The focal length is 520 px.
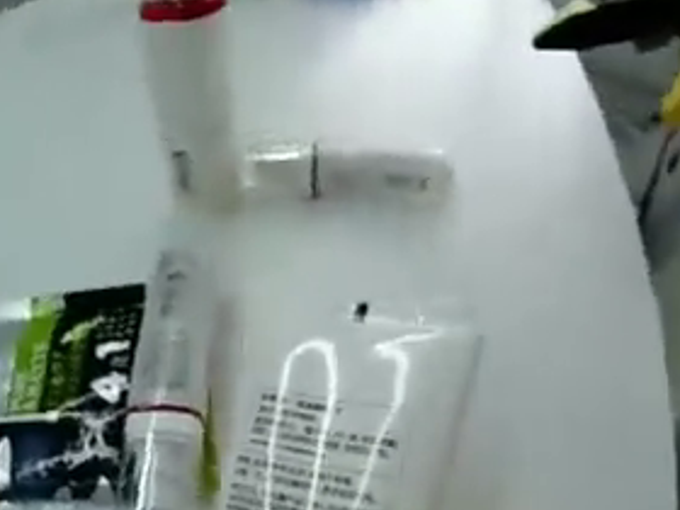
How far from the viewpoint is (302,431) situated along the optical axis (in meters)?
0.103

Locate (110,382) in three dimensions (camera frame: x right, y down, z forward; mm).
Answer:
(-99, 53, 202)

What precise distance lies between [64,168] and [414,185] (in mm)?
251

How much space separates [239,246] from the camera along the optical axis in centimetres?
27.9

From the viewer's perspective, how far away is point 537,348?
238mm

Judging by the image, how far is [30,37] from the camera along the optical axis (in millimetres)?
684

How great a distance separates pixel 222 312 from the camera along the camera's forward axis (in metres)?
0.243

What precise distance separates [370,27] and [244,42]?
168mm

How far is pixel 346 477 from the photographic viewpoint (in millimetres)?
98

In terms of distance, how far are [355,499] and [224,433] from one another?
0.111 meters

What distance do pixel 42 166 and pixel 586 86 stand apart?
0.571 m

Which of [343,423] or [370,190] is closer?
[343,423]

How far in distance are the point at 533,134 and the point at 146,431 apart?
15.18 inches

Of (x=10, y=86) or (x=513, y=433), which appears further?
(x=10, y=86)

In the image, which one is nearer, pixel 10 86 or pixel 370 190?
pixel 370 190

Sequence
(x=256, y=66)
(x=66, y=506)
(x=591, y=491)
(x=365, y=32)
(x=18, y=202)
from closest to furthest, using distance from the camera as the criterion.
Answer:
(x=66, y=506) → (x=591, y=491) → (x=18, y=202) → (x=256, y=66) → (x=365, y=32)

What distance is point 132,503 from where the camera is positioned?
0.148m

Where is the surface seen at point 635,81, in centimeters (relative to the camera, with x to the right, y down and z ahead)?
(85.7, -54.1, 126.9)

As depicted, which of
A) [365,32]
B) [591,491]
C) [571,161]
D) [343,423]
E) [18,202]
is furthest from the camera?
[365,32]

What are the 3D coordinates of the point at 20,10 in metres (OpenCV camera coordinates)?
(-0.685, -0.594, 0.908)

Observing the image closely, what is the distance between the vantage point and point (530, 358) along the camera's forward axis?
23.3cm

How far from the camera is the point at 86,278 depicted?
0.256 metres

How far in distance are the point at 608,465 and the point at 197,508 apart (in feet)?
0.569
